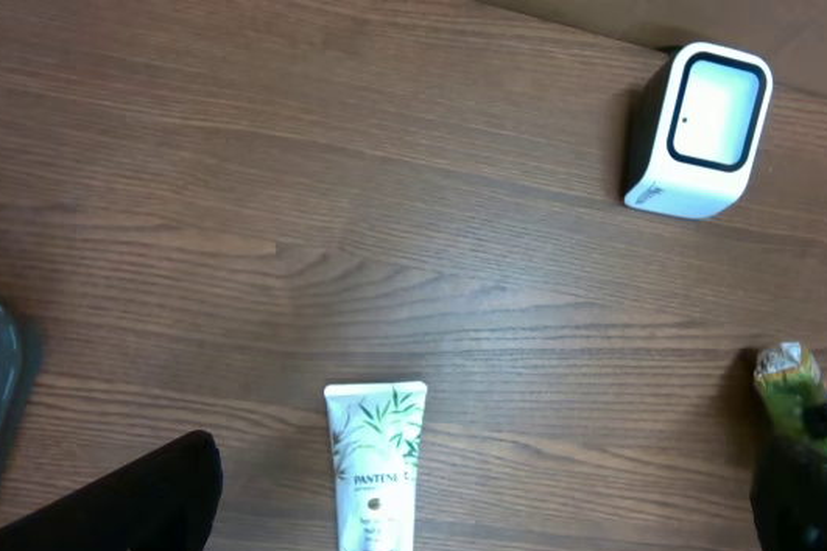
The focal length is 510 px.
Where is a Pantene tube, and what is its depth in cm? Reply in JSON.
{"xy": [376, 410], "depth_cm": 38.4}
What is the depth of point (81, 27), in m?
0.39
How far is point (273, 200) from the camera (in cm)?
40.1
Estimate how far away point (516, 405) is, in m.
0.41
